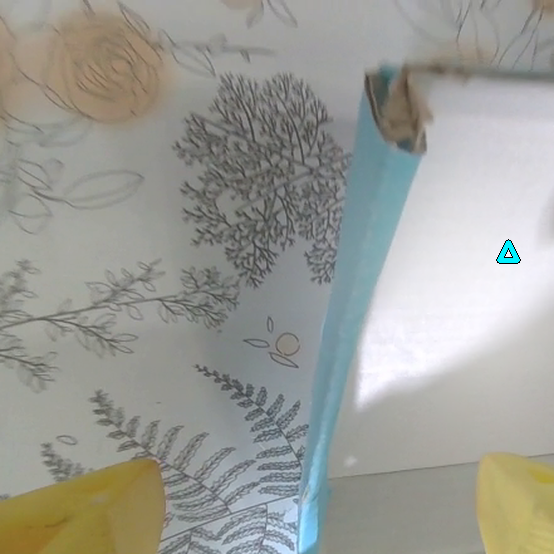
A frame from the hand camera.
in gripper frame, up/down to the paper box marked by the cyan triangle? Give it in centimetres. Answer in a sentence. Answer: Move 1.5 cm up.
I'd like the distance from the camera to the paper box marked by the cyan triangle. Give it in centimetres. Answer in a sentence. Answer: It's 16.6 cm away.
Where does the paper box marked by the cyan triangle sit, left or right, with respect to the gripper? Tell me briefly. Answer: Confirmed: right.
